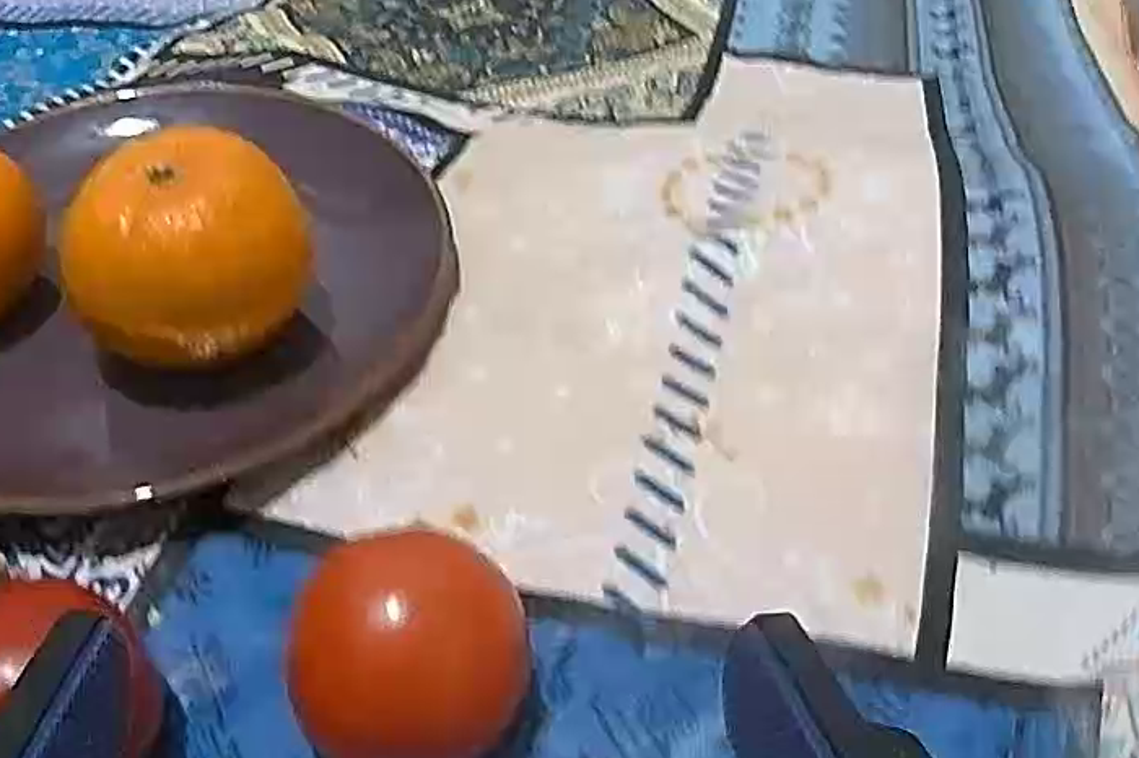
Tell me the width of the small orange fruit @ 184,239 in the real world.
Answer: 0.067 m
If I'm looking through this camera, how far away is the dark brown plate?
Answer: 0.266 m
Find the depth of the patterned blanket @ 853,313.
Answer: 0.246 m
